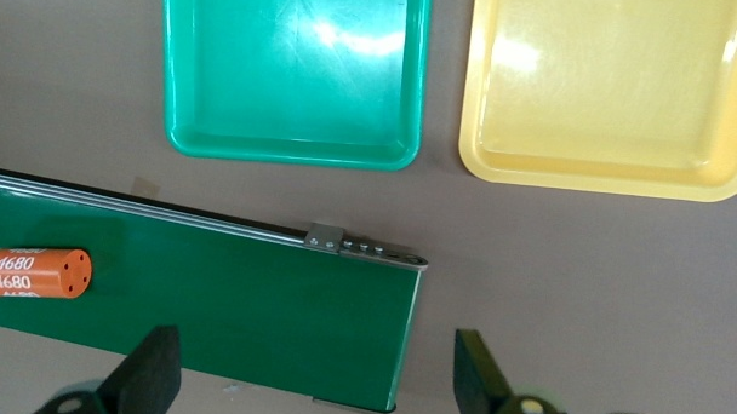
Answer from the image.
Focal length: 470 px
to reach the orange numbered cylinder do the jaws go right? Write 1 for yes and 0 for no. 0
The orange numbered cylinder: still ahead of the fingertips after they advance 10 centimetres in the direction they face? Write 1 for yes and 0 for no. 1
